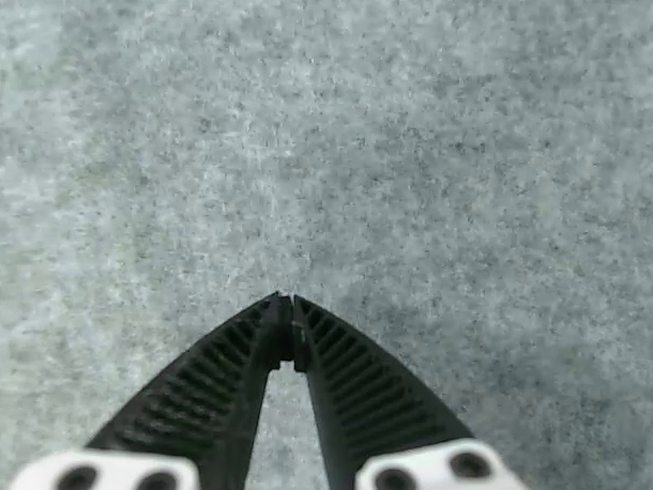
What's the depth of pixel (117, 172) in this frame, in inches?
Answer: Around 5.5in
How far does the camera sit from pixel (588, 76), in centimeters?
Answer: Around 13.8cm
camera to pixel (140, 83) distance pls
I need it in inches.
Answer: Around 5.4in
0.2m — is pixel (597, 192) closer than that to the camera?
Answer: Yes
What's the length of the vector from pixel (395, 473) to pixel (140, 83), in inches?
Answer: Around 4.7in
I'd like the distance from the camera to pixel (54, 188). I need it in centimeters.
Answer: Around 14.1cm
